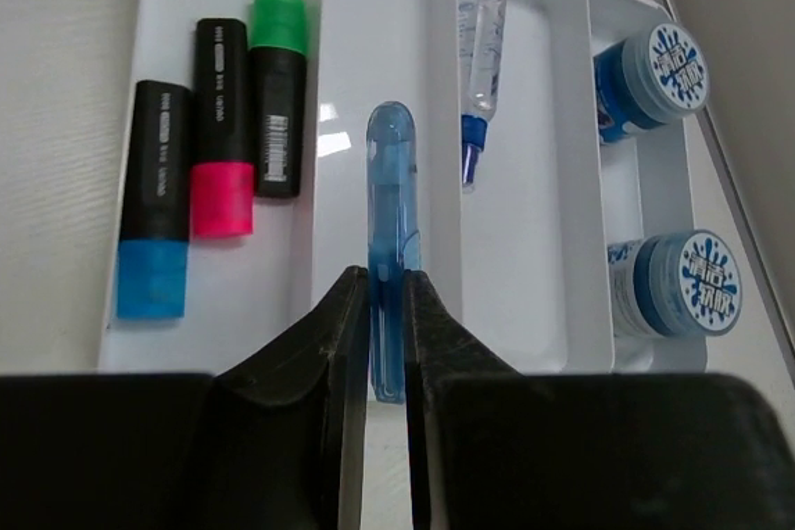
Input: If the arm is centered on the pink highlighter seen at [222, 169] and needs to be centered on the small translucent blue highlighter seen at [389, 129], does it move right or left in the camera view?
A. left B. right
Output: B. right
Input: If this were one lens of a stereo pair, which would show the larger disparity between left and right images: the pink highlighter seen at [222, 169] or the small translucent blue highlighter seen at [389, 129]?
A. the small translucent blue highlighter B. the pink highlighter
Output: A. the small translucent blue highlighter
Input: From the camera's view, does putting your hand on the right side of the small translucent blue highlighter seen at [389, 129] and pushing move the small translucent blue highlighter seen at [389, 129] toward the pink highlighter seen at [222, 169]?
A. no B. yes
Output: B. yes
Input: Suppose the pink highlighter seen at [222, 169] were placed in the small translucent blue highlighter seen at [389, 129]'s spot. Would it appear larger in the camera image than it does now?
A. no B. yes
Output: B. yes
